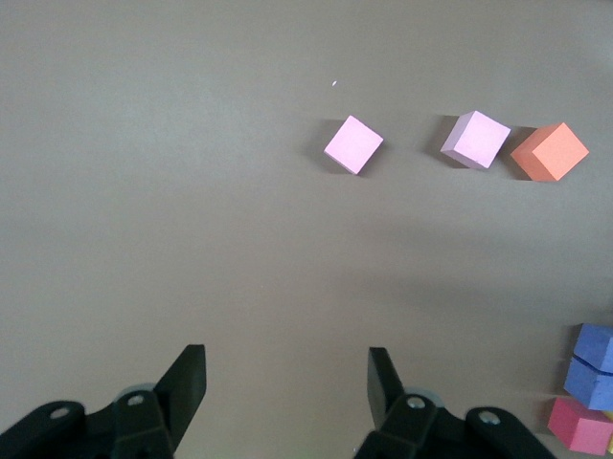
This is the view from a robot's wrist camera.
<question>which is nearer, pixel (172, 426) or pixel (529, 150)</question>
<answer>Pixel (172, 426).</answer>
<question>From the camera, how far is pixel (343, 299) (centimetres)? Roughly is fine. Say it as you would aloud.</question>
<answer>Sixty-four centimetres.</answer>
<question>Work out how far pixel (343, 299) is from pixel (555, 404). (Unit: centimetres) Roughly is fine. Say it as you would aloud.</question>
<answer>Forty-three centimetres.</answer>
